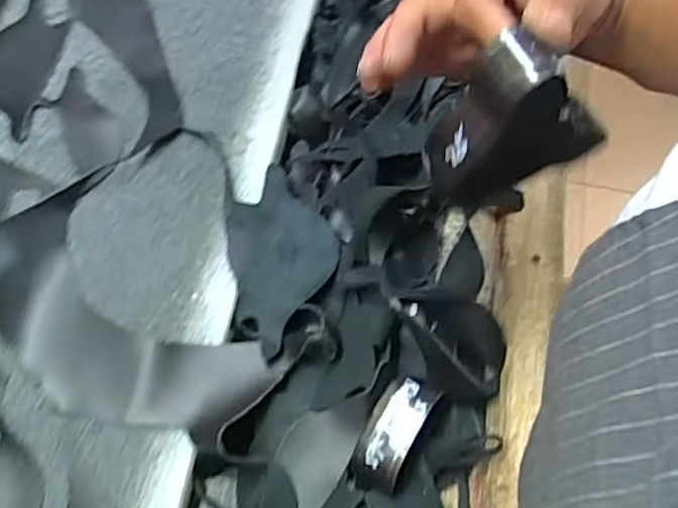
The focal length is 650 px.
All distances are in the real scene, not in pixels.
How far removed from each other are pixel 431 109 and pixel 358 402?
27.6 cm

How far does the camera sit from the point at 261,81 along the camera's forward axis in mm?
568

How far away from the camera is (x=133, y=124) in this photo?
52.8cm

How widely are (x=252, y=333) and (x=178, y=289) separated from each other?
0.065m

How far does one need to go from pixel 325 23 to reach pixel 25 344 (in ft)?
1.276

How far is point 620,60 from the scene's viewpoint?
0.419 meters

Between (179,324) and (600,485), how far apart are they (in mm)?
304

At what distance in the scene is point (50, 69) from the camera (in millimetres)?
551

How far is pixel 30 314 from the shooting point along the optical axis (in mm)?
448

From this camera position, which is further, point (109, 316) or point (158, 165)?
point (158, 165)

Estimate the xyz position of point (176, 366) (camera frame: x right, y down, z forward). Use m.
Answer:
(-0.115, 0.079, 0.449)

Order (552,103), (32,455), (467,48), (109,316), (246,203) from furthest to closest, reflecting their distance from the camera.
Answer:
(246,203)
(109,316)
(32,455)
(467,48)
(552,103)

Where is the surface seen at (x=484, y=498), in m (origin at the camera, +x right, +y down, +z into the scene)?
(0.092, 0.157, 0.428)

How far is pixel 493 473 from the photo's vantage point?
0.428 metres

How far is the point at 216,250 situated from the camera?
494mm

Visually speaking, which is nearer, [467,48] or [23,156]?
[467,48]

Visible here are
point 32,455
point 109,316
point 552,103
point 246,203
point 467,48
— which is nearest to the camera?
point 552,103

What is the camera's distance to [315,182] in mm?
524

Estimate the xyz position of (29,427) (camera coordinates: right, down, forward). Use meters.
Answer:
(-0.210, 0.118, 0.423)

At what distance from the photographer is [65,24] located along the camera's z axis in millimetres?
573

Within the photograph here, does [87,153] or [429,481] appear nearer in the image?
[429,481]

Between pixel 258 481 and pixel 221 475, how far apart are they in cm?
4.4

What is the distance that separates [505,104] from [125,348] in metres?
0.299
